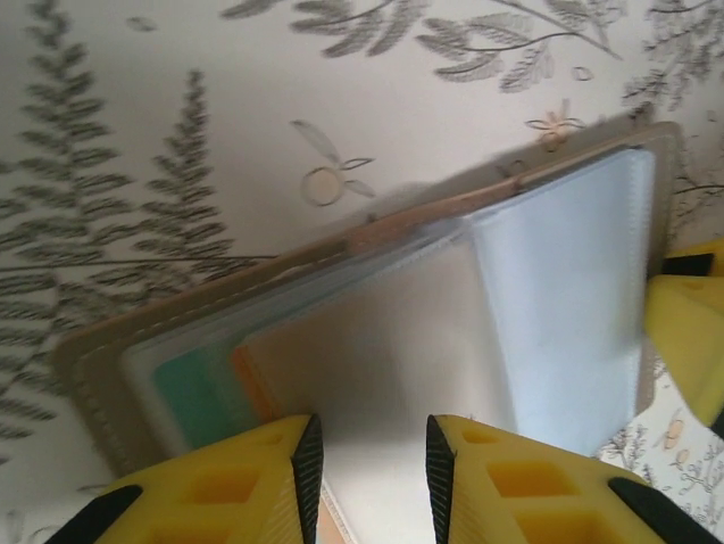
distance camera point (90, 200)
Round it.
7 cm.
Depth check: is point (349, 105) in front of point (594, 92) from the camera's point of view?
Yes.
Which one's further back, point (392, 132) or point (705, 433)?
Point (705, 433).
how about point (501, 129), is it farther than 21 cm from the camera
No.
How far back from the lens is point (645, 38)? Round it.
12 cm.
